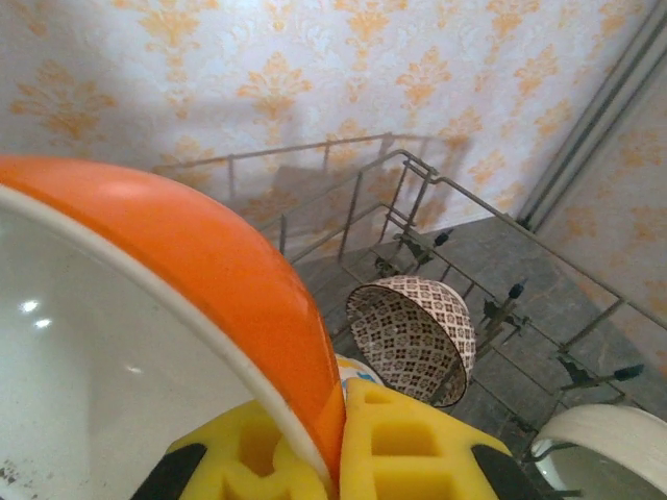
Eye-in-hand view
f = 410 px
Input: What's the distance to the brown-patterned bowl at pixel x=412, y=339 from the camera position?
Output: 37.7 centimeters
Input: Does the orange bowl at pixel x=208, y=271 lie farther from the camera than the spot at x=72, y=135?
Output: No
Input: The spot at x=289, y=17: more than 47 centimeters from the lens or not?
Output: No
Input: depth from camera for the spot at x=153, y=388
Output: 12.0 centimeters
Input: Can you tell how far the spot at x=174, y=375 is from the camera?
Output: 11.7 centimeters
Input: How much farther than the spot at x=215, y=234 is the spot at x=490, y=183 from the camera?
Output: 48.0 centimeters
